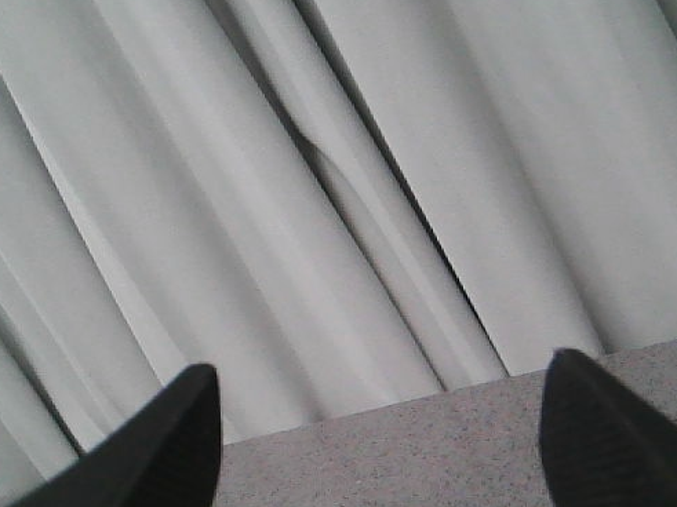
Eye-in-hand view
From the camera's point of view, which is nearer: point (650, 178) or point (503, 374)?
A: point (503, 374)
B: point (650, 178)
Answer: B
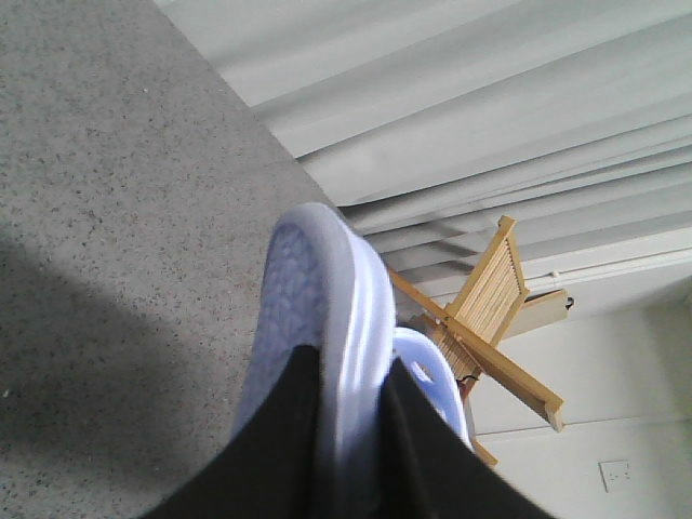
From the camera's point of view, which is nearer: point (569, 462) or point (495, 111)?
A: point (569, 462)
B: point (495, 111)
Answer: B
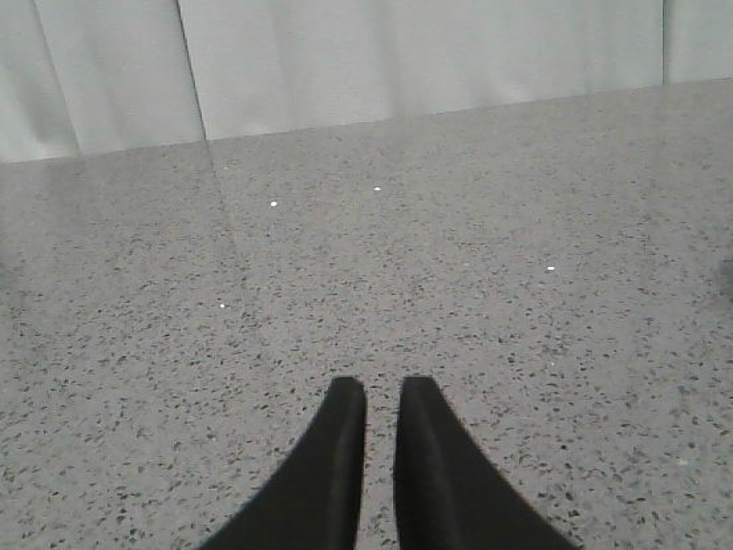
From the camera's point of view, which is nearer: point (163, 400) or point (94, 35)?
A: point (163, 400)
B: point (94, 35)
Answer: A
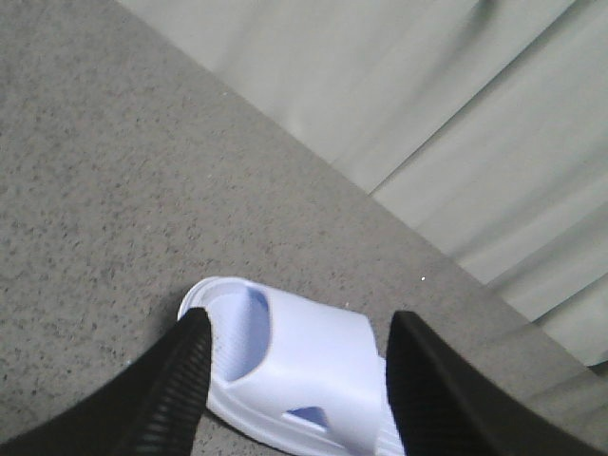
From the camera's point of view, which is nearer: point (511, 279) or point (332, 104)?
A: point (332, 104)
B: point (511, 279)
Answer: A
